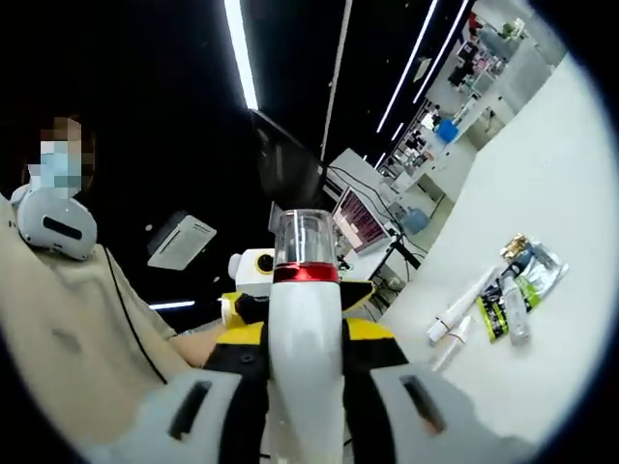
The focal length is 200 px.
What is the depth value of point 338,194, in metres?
0.85 metres

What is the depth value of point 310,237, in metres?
0.11 metres

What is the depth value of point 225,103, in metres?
1.71 metres

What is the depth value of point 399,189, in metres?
3.61 metres

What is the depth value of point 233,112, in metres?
1.88 metres

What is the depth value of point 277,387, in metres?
0.08 metres

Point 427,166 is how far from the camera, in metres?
2.60 metres

